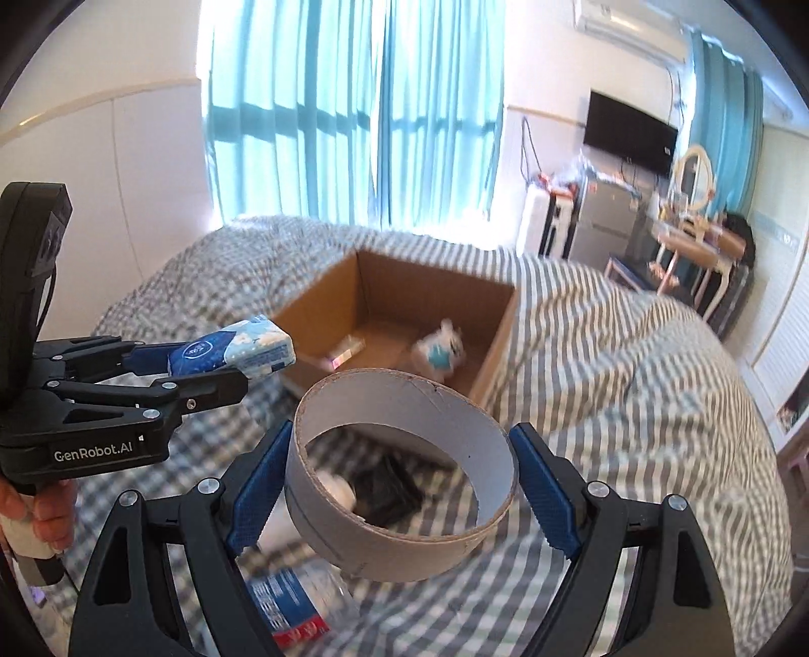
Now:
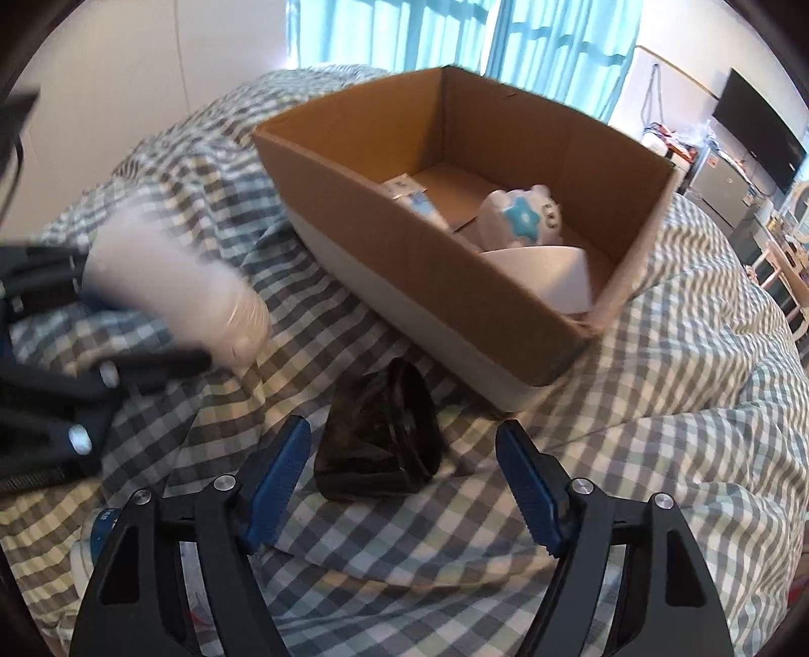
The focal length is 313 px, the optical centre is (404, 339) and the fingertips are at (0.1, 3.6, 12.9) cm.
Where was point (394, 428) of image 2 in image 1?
[396, 486]
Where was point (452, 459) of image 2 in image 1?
[429, 497]
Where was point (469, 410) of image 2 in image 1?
[428, 471]
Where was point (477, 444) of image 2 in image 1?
[440, 486]
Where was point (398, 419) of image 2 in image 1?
[396, 482]
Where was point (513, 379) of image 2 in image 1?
[440, 448]
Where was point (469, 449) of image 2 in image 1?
[436, 490]
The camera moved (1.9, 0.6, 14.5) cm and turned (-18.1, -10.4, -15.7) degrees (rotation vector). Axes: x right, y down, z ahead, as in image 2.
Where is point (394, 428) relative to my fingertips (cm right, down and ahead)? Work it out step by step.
Same point in image 1: (396, 486)
Lens distortion: too large to triangulate
Depth ≈ 12.4 cm
Right of the camera ≈ -0.4 cm
Down from the camera ≈ 3.7 cm
From the fingertips = (right, down, depth) − fingertips = (-0.4, 3.7, 12.4) − (0.1, 3.6, 12.9) = (-0.5, 0.1, -0.5) cm
Would the fingertips close on that exact spot? yes
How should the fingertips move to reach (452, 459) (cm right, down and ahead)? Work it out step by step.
Same point in image 1: (429, 497)
Lens distortion: too large to triangulate
Depth ≈ 15.4 cm
Right of the camera ≈ 2.5 cm
Down from the camera ≈ 6.3 cm
From the fingertips = (right, down, depth) − fingertips = (2.5, 6.3, 15.4) − (0.1, 3.6, 12.9) = (2.4, 2.7, 2.5) cm
Would the fingertips close on that exact spot? no
